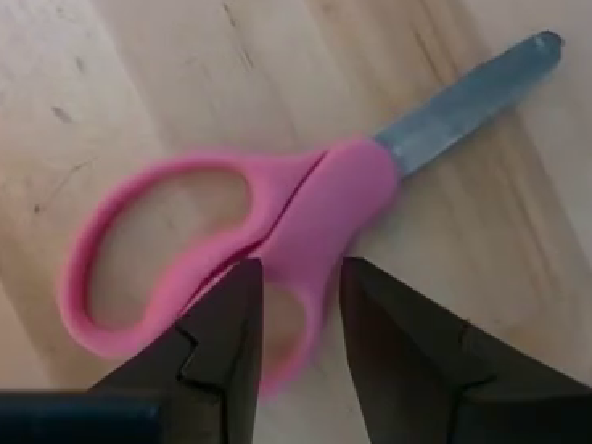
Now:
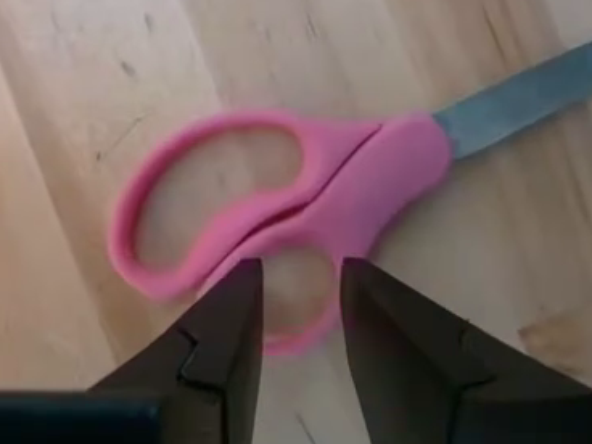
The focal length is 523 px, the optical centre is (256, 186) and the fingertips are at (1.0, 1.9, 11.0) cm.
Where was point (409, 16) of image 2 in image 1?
[343, 43]
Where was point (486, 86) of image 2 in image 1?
[421, 102]
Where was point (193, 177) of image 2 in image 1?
[141, 229]
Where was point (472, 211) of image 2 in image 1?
[422, 228]
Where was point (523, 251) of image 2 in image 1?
[474, 265]
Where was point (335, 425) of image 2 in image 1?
out of view
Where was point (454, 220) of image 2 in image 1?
[406, 240]
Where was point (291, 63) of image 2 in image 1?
[232, 98]
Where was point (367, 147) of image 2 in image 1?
[314, 175]
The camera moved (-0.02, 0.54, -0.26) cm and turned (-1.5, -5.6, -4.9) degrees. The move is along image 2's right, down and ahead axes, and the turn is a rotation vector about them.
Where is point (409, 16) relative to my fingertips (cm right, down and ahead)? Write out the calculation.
Match in image 1: (343, 43)
Lens distortion: small
With the camera's turn undone = (343, 43) rotated by (1.5, 5.6, 4.9) degrees = (410, 35)
Parallax in y = 35 - 16 = 19 px
Pixels from centre = 35 - 186 = -151 px
Depth = (focal length * move down - pixels from centre * move ahead) / parallax = (523 * 0.54 - (-151) * (-0.26)) / 19 = (282.42 - 39.26) / 19 = 243.16 / 19 = 12.8 cm
Right of the camera = (x - centre x) * depth / focal length = (409 - 256) * 12.8 / 523 = 3.7 cm
Down from the camera = (y - centre y) * depth / focal length = (16 - 186) * 12.8 / 523 = -4.2 cm
Offset = (right, down, depth) - fingertips = (3.7, -4.2, 12.8) - (1.0, 1.9, 11.0) = (2.7, -6.1, 1.8) cm
Between the fingers? no
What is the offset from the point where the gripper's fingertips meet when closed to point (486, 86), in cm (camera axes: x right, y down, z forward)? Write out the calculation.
Match in image 1: (421, 102)
Lens distortion: small, but the point shifts too little to triangulate reliably
Estimated depth: about 12.0 cm
Right of the camera = (x - centre x) * depth / focal length = (486 - 256) * 12.0 / 523 = 5.3 cm
Down from the camera = (y - centre y) * depth / focal length = (86 - 186) * 12.0 / 523 = -2.3 cm
Offset = (right, down, depth) - fingertips = (5.3, -2.3, 12.0) - (1.0, 1.9, 11.0) = (4.3, -4.2, 1.0) cm
Between the fingers? no
